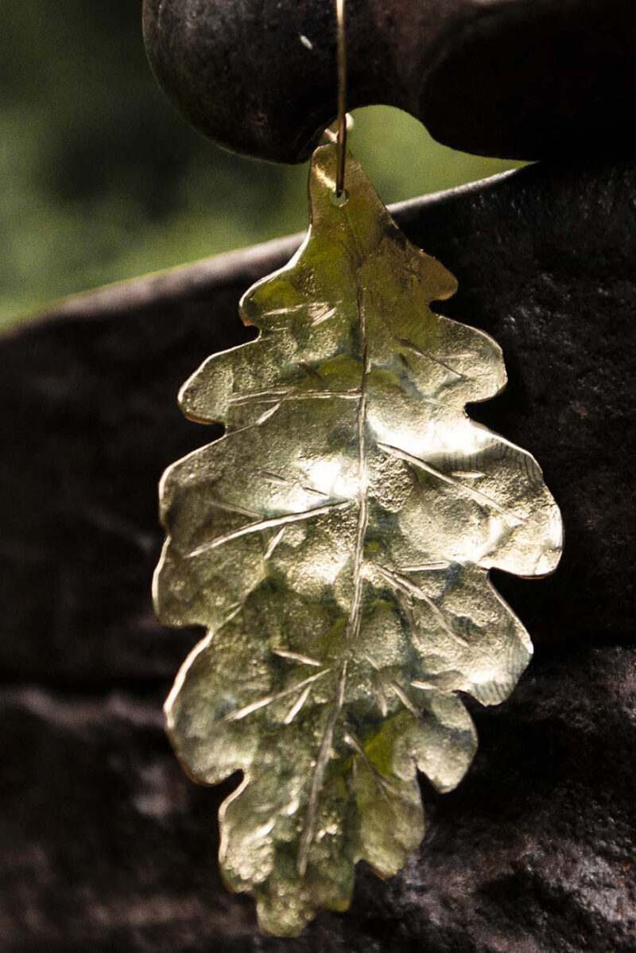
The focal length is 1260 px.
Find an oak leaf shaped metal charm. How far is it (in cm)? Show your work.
Location: (343, 557)
Edge pixels: (292, 934), (366, 179)
Apparent size = √((366 - 292)² + (934 - 179)²) = 759 px
True size ≈ 6.7 cm
Depth = focal length × true size / apparent size = 1260 × 6.7 / 759 = 11.1 cm
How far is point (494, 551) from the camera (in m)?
0.110
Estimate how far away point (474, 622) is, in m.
0.110
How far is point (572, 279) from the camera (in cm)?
11.7
